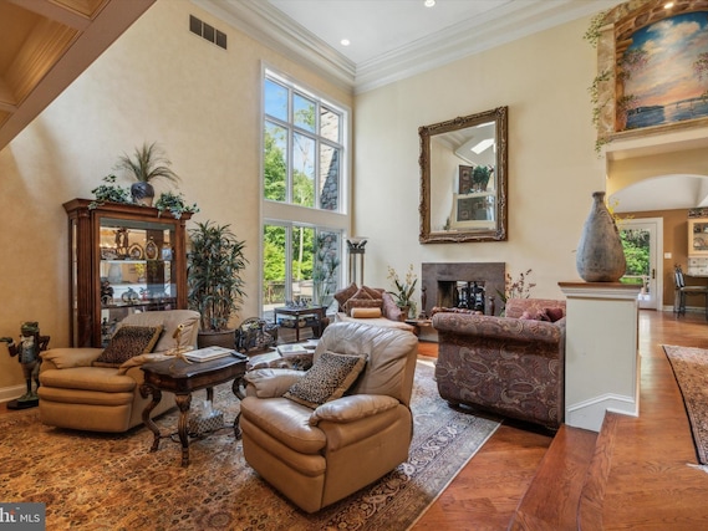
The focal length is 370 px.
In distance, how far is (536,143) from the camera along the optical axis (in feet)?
18.7

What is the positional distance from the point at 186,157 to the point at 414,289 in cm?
436

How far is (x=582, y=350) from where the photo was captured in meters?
2.71

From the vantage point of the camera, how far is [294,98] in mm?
6865

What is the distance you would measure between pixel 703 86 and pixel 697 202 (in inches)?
236

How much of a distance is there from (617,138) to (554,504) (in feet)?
16.7

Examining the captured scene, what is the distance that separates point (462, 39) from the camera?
624cm

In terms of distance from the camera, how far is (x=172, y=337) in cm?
339

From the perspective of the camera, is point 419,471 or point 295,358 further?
point 295,358

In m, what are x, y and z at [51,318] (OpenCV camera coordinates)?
(-3.24, 0.57, 3.98)

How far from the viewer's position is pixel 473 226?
20.6 feet

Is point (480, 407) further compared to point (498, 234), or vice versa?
point (498, 234)

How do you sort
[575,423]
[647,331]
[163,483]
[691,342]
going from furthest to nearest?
[647,331] > [691,342] > [575,423] > [163,483]

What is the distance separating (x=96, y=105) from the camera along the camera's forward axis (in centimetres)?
426

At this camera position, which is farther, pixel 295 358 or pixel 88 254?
pixel 88 254

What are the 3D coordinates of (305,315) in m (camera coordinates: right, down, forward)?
(-0.80, 0.82, 6.12)

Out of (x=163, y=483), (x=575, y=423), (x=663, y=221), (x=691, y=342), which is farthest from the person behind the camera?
(x=663, y=221)

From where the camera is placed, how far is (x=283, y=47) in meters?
6.32

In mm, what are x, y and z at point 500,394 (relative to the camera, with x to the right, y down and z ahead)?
(1222, 1078, 3064)

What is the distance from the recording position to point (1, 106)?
8.31 ft

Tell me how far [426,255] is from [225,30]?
4.84m

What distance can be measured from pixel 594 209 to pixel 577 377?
1.26m

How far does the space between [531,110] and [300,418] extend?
581 cm
